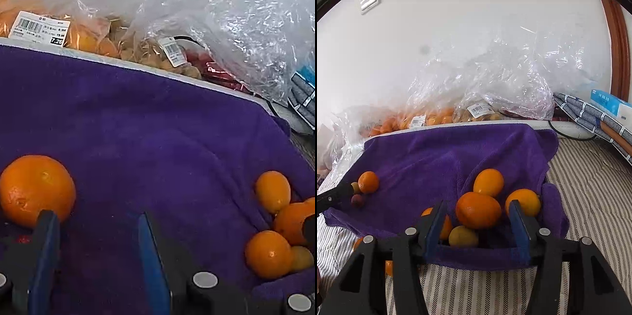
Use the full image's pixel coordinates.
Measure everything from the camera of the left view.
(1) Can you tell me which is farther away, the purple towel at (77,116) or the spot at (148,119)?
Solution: spot at (148,119)
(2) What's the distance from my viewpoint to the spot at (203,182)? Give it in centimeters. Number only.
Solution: 25.1
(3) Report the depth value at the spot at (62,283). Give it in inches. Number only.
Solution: 5.6
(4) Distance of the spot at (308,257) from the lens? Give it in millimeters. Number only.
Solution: 210
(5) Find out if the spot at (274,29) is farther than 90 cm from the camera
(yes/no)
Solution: no
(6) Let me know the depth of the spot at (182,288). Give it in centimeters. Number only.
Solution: 7.8
